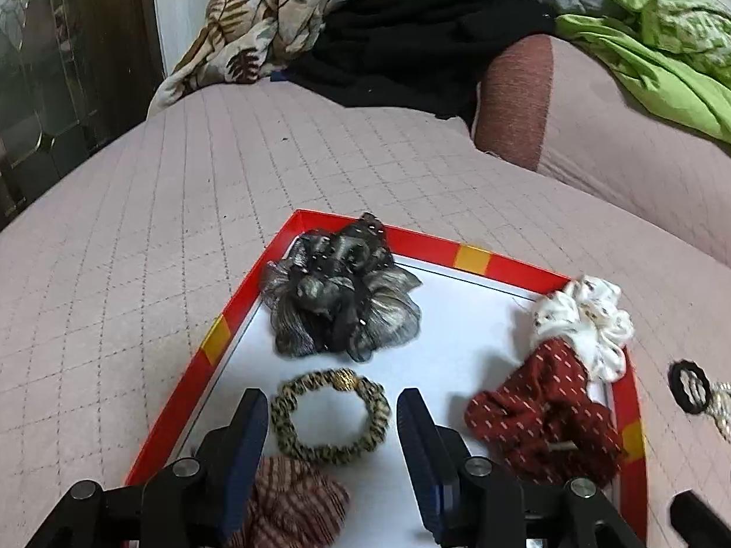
[request] In this image, which is closer: the plaid scrunchie at x=278, y=535 or the white printed scrunchie at x=586, y=324?
[reply] the plaid scrunchie
[request] How much jaw opening does the grey organza scrunchie at x=344, y=304 require? Roughly is fine.
[reply] about 4 in
[request] Say the depth of the red-rimmed tray. Roughly is fine.
[reply] about 8 in
[request] The white printed scrunchie at x=586, y=324 is how far from the grey organza scrunchie at x=344, y=304? Roughly is fine.
[reply] about 6 in
[request] Depth of the dark red dotted scrunchie at x=542, y=418 from the viewer? Roughly is fine.
[reply] about 6 in
[request] Tell me the distance from the viewpoint to the grey organza scrunchie at x=344, y=304. Roughly is fine.
[reply] about 7 in
